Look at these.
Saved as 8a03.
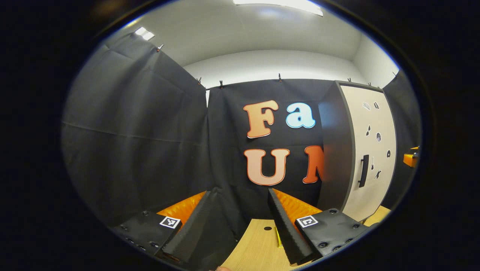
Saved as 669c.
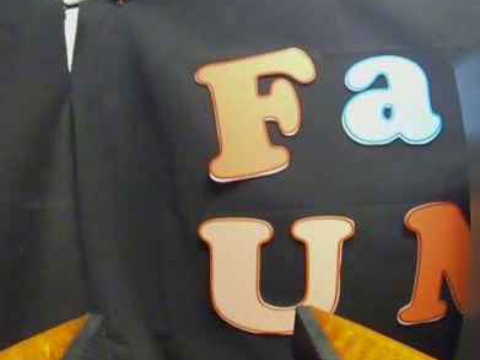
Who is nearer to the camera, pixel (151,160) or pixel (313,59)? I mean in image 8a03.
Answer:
Pixel (151,160).
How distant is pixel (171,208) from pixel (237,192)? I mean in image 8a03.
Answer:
82.7 cm.
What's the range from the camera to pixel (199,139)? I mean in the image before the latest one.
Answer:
84.1 cm.
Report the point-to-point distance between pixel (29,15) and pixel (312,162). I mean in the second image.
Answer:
73.7 cm.
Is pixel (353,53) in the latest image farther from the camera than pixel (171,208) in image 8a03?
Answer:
Yes.
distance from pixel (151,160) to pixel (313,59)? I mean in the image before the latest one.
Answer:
217.2 cm.
